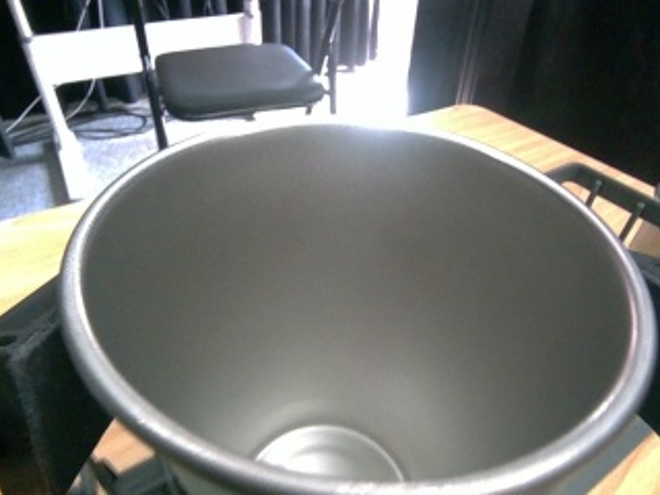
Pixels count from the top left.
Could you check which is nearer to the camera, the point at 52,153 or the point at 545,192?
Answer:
the point at 545,192
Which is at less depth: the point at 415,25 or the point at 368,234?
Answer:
the point at 368,234
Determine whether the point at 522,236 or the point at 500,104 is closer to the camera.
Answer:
the point at 522,236
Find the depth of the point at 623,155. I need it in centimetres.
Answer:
about 118.6 centimeters
